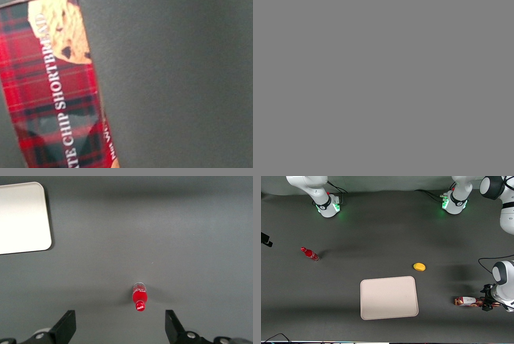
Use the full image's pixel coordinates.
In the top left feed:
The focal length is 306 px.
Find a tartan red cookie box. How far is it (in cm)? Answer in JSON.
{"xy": [58, 122], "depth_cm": 14.8}
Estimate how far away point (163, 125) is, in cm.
22.0
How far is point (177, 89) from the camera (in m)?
0.217
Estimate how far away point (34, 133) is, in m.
0.149
